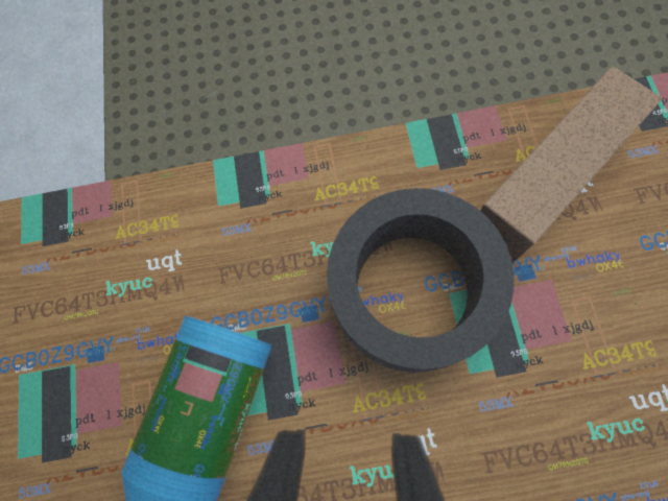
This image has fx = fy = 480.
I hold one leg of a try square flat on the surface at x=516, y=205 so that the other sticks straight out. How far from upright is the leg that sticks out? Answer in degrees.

approx. 0 degrees

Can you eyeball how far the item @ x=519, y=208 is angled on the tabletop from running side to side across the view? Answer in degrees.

approx. 46 degrees

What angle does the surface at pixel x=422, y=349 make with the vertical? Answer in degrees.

approx. 90 degrees

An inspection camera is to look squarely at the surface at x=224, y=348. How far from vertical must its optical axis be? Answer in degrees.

approx. 20 degrees

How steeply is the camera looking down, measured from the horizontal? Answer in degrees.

approx. 73 degrees

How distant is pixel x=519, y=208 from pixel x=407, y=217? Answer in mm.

approx. 68 mm

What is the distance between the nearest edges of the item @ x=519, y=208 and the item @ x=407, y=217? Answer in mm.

approx. 5 mm

